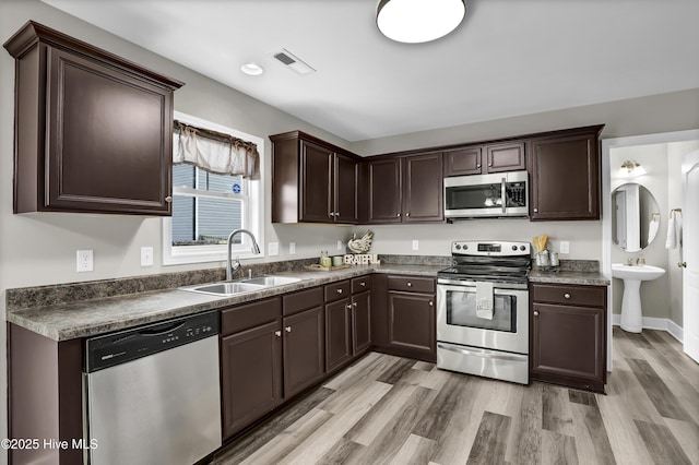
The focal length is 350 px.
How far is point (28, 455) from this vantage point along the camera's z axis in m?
1.61

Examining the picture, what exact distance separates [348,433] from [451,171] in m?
2.71

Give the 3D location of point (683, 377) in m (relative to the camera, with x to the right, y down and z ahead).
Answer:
(2.96, 1.28, 3.07)

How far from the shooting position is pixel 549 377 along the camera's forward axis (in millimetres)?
2979

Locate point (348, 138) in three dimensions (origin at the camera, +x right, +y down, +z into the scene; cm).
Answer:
(-1, -125, 459)

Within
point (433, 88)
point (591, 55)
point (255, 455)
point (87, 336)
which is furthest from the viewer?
point (433, 88)

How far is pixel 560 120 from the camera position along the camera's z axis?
11.5 feet

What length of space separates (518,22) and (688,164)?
9.27 feet

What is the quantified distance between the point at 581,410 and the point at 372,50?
2988 mm

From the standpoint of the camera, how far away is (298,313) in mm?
2684

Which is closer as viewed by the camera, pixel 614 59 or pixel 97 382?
pixel 97 382

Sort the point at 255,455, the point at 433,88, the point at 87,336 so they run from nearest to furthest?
the point at 87,336 < the point at 255,455 < the point at 433,88

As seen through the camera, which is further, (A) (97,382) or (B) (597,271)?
(B) (597,271)

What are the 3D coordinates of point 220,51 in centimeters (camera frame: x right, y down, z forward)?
(-88, -123, 236)

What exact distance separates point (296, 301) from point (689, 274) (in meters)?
3.99

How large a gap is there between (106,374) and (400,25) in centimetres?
223

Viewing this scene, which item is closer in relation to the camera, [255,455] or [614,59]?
[255,455]

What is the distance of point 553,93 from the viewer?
312 cm

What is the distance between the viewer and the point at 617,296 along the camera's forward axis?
4746mm

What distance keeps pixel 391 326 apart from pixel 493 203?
1650mm

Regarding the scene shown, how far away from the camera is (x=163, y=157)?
81.7 inches

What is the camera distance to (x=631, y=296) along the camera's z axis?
14.5ft

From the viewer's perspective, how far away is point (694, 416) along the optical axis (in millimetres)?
2439
